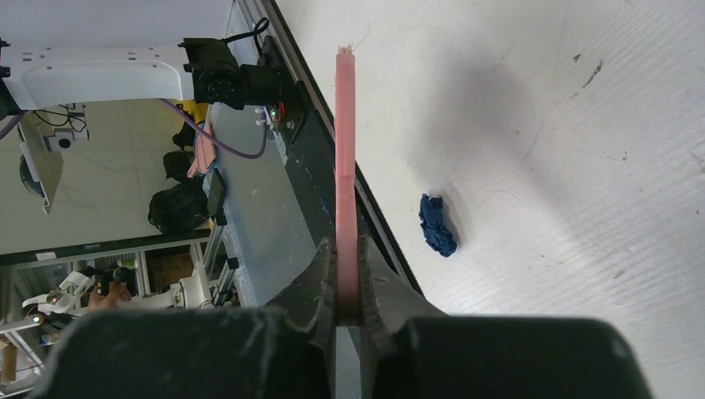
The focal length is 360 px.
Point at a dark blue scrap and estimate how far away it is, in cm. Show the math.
Location: (436, 233)
Opposite edges: (425, 193), (446, 257)
Size in pixels = sqrt((446 - 425)^2 + (257 - 193)^2) = 67 px
Physical size: about 6.3 cm
Depth = focal length * physical size / size in pixels = 360 * 6.3 / 67 = 33.9 cm
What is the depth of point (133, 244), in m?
2.561
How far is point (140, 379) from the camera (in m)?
0.031
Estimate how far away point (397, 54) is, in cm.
36.6
